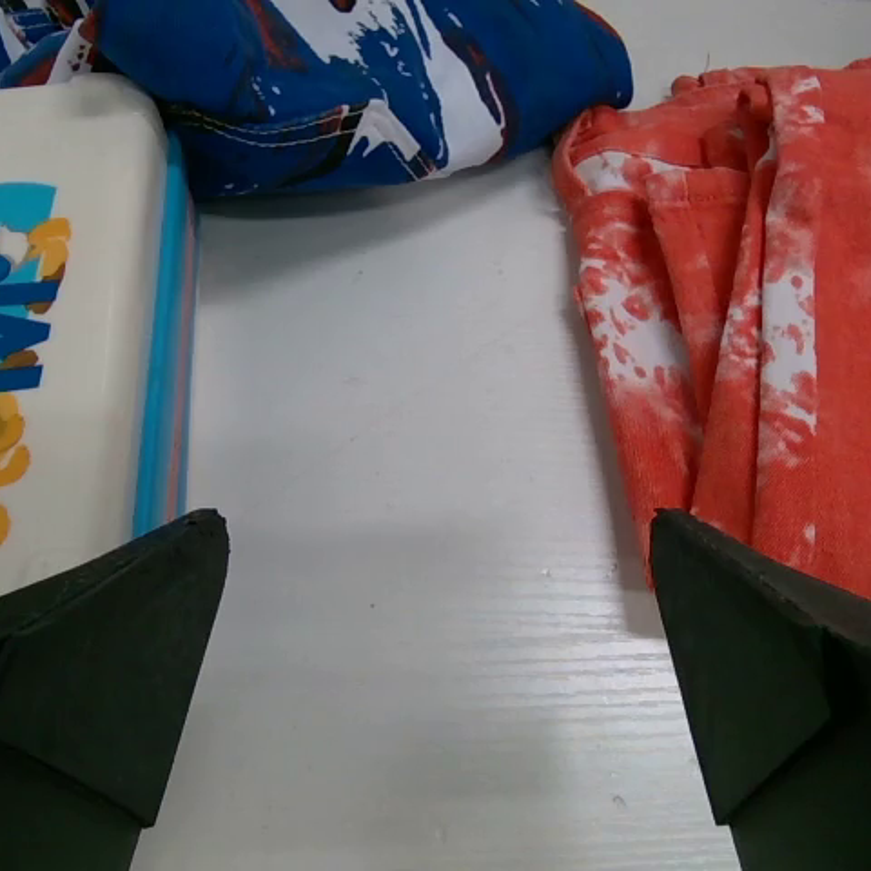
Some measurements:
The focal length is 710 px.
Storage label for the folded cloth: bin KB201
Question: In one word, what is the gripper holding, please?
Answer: Nothing

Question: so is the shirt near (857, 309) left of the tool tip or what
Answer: Nope.

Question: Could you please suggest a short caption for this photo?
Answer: Fabrics and a container on a white surface

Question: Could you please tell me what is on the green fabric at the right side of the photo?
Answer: The fabric there is red, with white patches.

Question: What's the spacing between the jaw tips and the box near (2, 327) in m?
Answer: 0.121 m.

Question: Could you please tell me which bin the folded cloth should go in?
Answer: The folded cloth should go in bin KB201.

